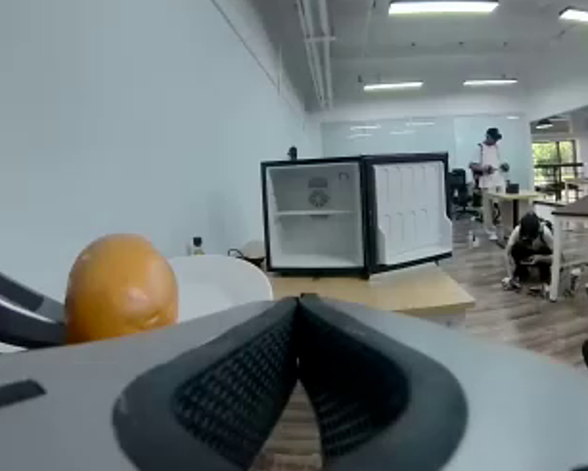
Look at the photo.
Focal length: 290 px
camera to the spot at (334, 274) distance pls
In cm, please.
Approximately 115.2 cm.
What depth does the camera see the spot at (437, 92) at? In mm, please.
Approximately 3959 mm.
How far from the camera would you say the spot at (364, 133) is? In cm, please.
Approximately 426.6 cm.
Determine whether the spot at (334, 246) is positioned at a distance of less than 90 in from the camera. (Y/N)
Y.
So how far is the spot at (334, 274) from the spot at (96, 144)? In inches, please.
Approximately 35.9 in.
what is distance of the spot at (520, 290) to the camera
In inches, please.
Approximately 84.8 in.
